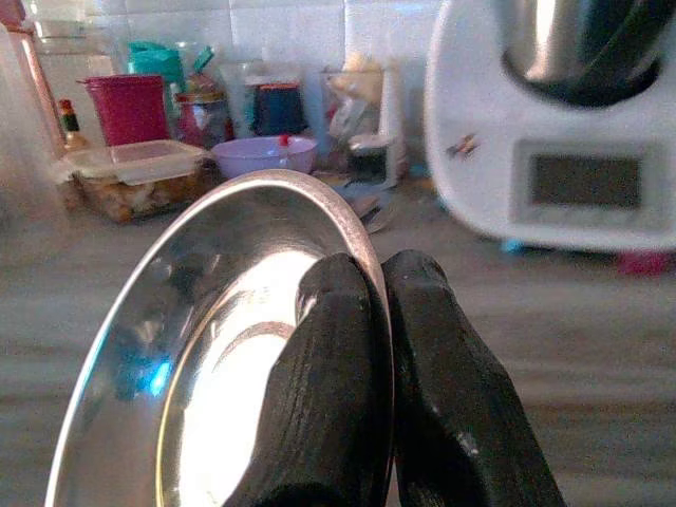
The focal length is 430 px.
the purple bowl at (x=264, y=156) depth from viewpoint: 53 cm.
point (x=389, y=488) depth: 7 cm.
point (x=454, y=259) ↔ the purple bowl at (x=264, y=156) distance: 28 cm.
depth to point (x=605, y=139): 37 cm.
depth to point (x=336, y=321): 7 cm.
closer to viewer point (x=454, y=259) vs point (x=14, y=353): Point (x=14, y=353).
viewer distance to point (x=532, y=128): 39 cm.
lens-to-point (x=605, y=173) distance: 36 cm.
